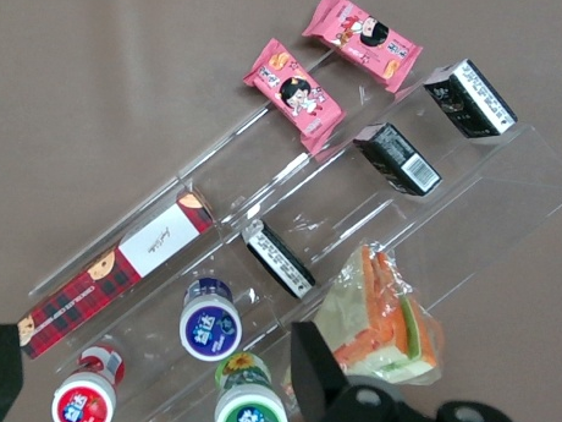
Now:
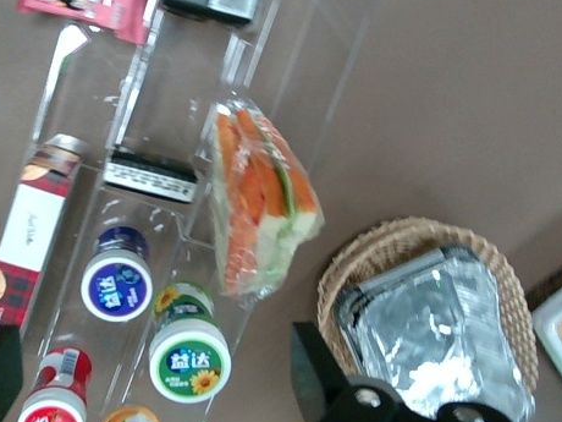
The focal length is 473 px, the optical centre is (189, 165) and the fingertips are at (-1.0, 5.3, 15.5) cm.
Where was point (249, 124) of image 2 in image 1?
[387, 270]
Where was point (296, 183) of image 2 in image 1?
[421, 336]
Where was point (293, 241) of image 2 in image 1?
[397, 376]
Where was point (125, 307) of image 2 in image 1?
[207, 348]
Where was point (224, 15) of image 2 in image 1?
[407, 179]
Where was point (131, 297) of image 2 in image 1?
[217, 344]
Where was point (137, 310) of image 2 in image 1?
[214, 356]
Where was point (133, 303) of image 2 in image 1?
[215, 350]
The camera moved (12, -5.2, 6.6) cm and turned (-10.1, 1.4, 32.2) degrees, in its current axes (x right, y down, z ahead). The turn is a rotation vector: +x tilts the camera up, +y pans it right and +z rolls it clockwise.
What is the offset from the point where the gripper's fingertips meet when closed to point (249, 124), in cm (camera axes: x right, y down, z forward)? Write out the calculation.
Same point in image 1: (387, 270)
Lens distortion: small
Without the rotation = (387, 270) rotated by (10.1, -1.4, -32.2) degrees = (376, 73)
Disparity in x = 376 − 249 = 127 px
Pixels from centre = 376 − 189 = 187 px
Depth = (focal length × move right − pixels from centre × move ahead) ÷ disparity = (473 × 12 − 187 × 6.6) ÷ 127 = (5676 − 1234.2) ÷ 127 = 4441.8 ÷ 127 = 35.0 cm
Right of the camera = (x − centre x) × depth ÷ focal length = (249 − 189) × 35.0 ÷ 473 = 4.4 cm
Down from the camera = (y − centre y) × depth ÷ focal length = (124 − 165) × 35.0 ÷ 473 = -3.0 cm
From the fingertips = (right, down, depth) − fingertips = (4.4, -3.0, 35.0) − (-1.0, 5.3, 15.5) = (5.4, -8.3, 19.5) cm
Between the fingers? no
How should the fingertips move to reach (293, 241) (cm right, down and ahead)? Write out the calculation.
Same point in image 1: (397, 376)
Lens distortion: small
Without the rotation = (397, 376) rotated by (10.1, -1.4, -32.2) degrees = (431, 155)
Disparity in x = 431 − 293 = 138 px
Pixels from centre = 431 − 189 = 242 px
Depth = (focal length × move right − pixels from centre × move ahead) ÷ disparity = (473 × 12 − 242 × 6.6) ÷ 138 = (5676 − 1597.2) ÷ 138 = 4078.8 ÷ 138 = 29.6 cm
Right of the camera = (x − centre x) × depth ÷ focal length = (293 − 189) × 29.6 ÷ 473 = 6.5 cm
Down from the camera = (y − centre y) × depth ÷ focal length = (241 − 165) × 29.6 ÷ 473 = 4.8 cm
From the fingertips = (right, down, depth) − fingertips = (6.5, 4.8, 29.6) − (-1.0, 5.3, 15.5) = (7.5, -0.5, 14.1) cm
Between the fingers? no
